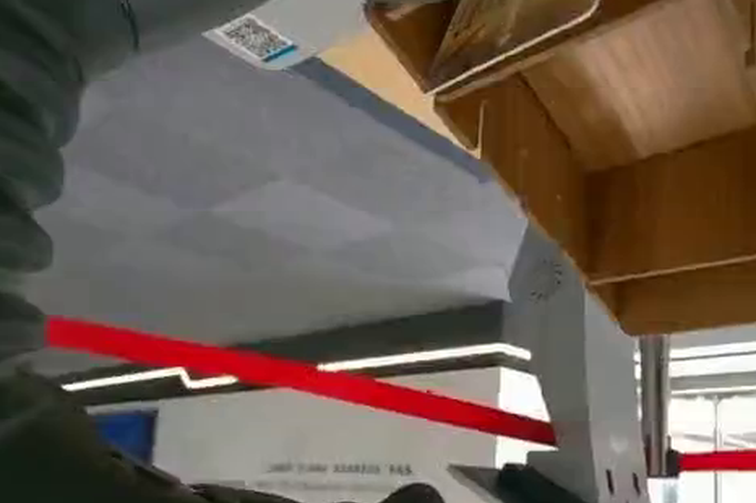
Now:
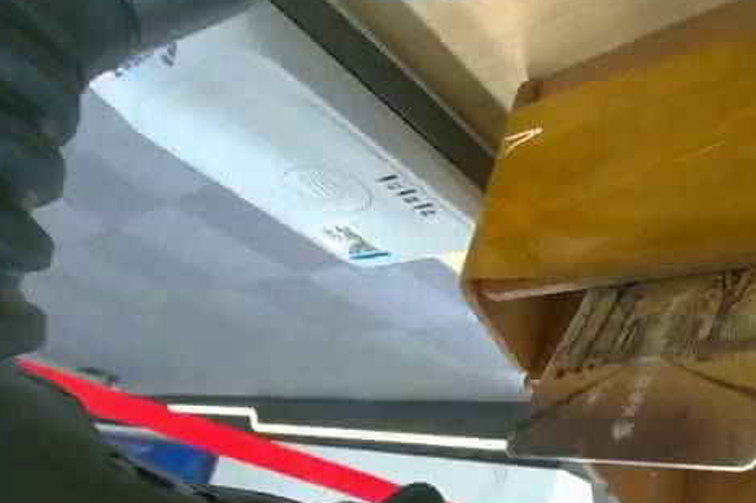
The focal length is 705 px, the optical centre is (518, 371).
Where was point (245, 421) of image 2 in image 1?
[178, 379]
